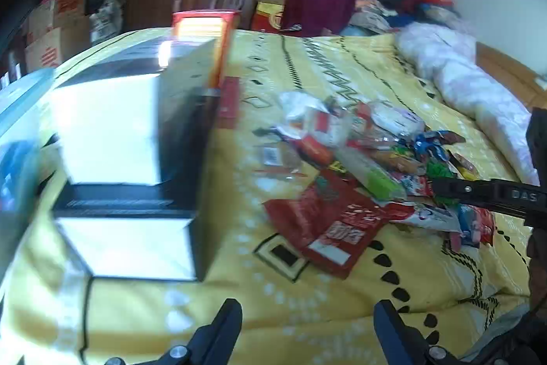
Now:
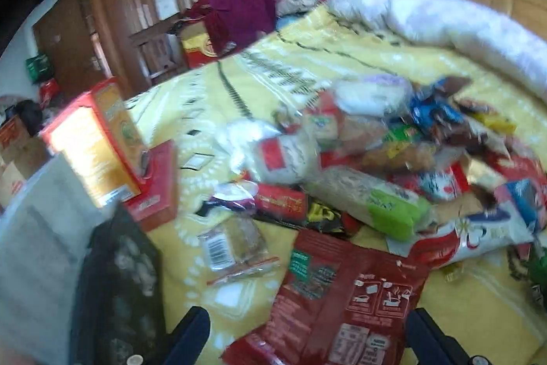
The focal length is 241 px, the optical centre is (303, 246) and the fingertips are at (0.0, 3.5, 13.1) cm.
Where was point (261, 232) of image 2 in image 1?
[296, 161]
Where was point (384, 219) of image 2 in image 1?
[376, 183]
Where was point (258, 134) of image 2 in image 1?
[315, 106]
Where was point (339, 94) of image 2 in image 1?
[375, 110]
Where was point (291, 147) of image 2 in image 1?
[334, 124]
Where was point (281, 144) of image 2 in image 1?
[329, 119]
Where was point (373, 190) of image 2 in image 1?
[374, 168]
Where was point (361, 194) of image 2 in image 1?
[366, 167]
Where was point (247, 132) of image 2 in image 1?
[307, 101]
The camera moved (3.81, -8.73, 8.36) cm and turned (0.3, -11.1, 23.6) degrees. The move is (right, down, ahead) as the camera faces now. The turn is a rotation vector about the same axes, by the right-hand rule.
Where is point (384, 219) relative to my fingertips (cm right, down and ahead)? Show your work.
Same point in image 1: (376, 183)
Lens distortion: too large to triangulate
Depth ≈ 15.3 cm
Right of the camera ≈ 5.4 cm
Down from the camera ≈ -1.8 cm
Offset = (right, down, depth) - fingertips = (5.4, -1.8, 15.3) - (0.0, 3.5, 13.1) = (5.4, -5.3, 2.2) cm
Between the fingers? no
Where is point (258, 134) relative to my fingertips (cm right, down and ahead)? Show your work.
Same point in image 1: (315, 106)
Lens distortion: too large to triangulate
Depth ≈ 21.2 cm
Right of the camera ≈ -4.4 cm
Down from the camera ≈ -10.8 cm
Offset = (right, down, depth) - fingertips = (-4.4, -10.8, 21.2) - (0.0, 3.5, 13.1) = (-4.4, -14.3, 8.1) cm
Between the fingers? no
